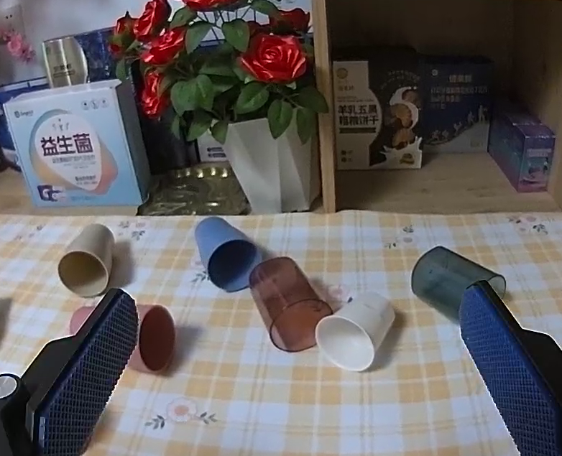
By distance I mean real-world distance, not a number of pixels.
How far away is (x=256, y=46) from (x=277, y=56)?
3.1cm

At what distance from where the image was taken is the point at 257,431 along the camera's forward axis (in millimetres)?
386

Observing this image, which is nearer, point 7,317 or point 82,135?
point 7,317

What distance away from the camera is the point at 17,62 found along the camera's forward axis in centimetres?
99.9

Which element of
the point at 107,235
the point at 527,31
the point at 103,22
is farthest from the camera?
the point at 103,22

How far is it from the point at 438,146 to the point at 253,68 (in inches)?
20.95

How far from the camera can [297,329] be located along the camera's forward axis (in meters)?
0.453

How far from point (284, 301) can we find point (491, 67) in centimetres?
68.8

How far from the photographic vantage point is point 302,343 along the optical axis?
1.525 ft

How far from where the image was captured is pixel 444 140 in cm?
89.4

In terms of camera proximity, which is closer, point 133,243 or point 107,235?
point 107,235

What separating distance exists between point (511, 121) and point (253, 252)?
55.6 centimetres

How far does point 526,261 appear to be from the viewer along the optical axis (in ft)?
1.798

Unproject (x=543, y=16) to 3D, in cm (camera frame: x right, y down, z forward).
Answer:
(48.8, -38.0, 64.8)

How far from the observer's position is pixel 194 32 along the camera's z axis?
1.678 feet

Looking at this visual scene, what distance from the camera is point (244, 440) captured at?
377 millimetres

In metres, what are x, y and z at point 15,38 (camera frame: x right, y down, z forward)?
(-0.640, -0.430, 0.849)

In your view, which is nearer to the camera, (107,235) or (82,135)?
(107,235)

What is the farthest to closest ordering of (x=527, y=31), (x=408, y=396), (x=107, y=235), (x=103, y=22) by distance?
1. (x=103, y=22)
2. (x=527, y=31)
3. (x=107, y=235)
4. (x=408, y=396)

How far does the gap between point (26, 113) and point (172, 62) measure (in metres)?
0.416

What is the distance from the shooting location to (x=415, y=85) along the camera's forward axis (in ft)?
2.546

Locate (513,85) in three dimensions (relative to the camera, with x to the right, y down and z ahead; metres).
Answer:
(0.514, -0.303, 0.849)

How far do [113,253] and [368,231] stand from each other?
1.276 feet
